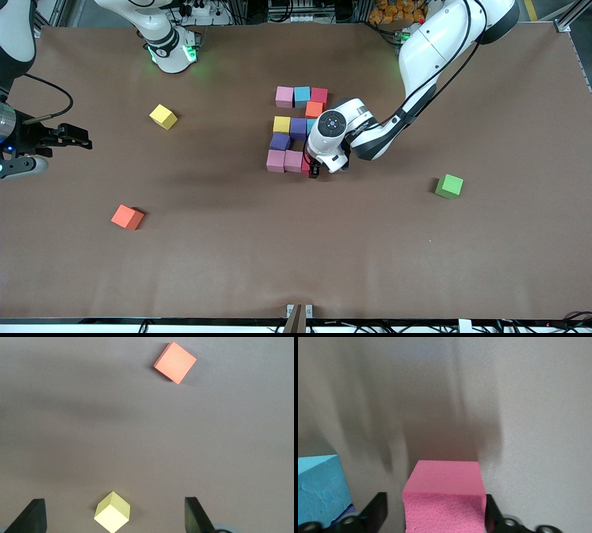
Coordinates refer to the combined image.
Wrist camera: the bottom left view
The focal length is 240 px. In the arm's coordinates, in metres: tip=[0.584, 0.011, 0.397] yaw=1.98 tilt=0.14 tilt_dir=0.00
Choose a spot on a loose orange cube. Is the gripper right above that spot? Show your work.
Loose orange cube: at (175, 362)
Where the gripper would land: (134, 398)
Error right in the image: about 0.085 m
Error up in the image: about 0.084 m
Image right, in the arm's axes = (cos(yaw), sin(yaw)) = (cos(1.98), sin(1.98)) = (-0.398, 0.917)
Image up, in the arm's axes = (-sin(yaw), cos(yaw)) = (-0.917, -0.398)
Move = error right * image right + error up * image up = 0.085 * (-0.398, 0.917) + 0.084 * (-0.917, -0.398) = (-0.111, 0.045) m
Target = tip + move = (0.584, 0.011) + (-0.111, 0.045) = (0.473, 0.056) m
Distance to move = sqrt((-0.111)^2 + 0.045^2) = 0.120 m
Lined up (within 0.02 m)? 0.120 >= 0.02, so no
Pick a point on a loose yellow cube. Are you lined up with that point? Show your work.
Loose yellow cube: at (112, 513)
Where the gripper would land: (134, 398)
Error right in the image: about -0.054 m
Error up in the image: about -0.266 m
Image right, in the arm's axes = (cos(yaw), sin(yaw)) = (cos(1.98), sin(1.98)) = (-0.398, 0.917)
Image up, in the arm's axes = (-sin(yaw), cos(yaw)) = (-0.917, -0.398)
Move = error right * image right + error up * image up = -0.054 * (-0.398, 0.917) + (-0.266) * (-0.917, -0.398) = (0.265, 0.056) m
Target = tip + move = (0.584, 0.011) + (0.265, 0.056) = (0.849, 0.067) m
Distance to move = sqrt(0.265^2 + 0.056^2) = 0.271 m
Lined up (within 0.02 m)? 0.271 >= 0.02, so no
